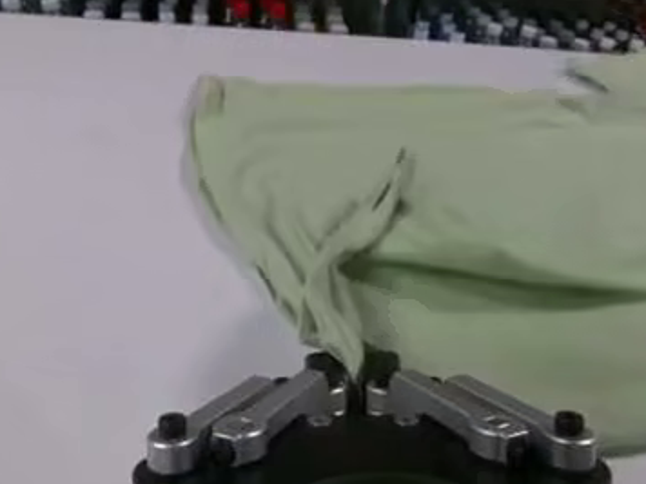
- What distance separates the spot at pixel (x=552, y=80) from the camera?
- ~50.3 cm
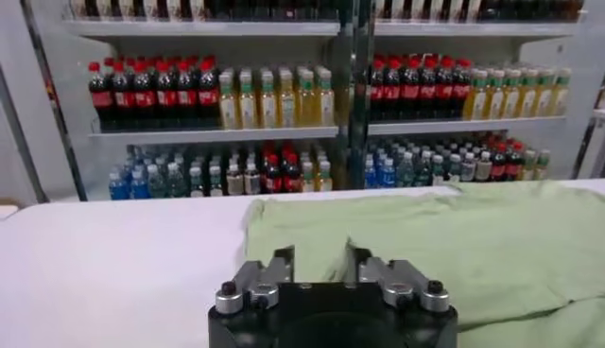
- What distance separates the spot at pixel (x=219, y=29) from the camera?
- ~100.6 cm
